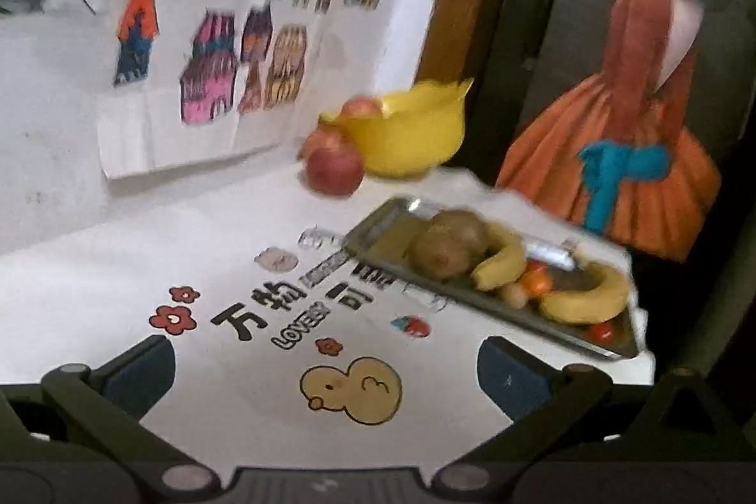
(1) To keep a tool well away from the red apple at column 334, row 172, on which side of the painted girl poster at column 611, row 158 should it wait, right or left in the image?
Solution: right
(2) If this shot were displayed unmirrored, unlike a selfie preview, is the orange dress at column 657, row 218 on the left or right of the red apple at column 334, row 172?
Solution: right
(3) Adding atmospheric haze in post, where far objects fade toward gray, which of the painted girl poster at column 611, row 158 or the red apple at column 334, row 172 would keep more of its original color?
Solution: the red apple
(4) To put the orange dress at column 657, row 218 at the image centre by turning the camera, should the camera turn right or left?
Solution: right
